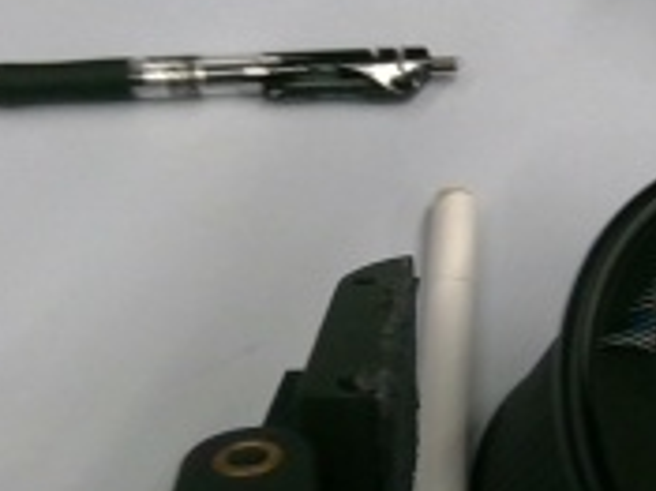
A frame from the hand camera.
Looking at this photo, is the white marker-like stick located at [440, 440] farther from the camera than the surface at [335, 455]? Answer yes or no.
yes
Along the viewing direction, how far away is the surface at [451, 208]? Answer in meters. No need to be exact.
It's about 0.22 m away.
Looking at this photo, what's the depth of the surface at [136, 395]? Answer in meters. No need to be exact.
About 0.21 m from the camera.
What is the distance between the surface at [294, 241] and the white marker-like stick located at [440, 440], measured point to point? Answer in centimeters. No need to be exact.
roughly 7 cm
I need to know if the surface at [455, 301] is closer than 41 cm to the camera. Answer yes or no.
yes
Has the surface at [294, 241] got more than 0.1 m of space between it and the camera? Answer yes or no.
yes
